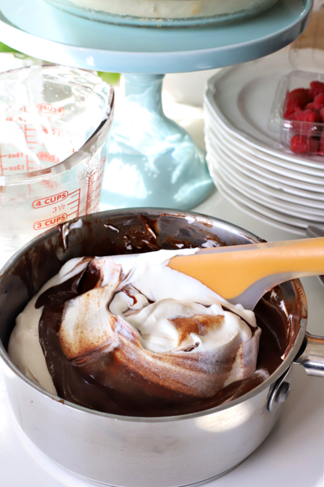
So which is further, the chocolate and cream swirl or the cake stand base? cake stand base
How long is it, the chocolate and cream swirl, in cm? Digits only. 14.5
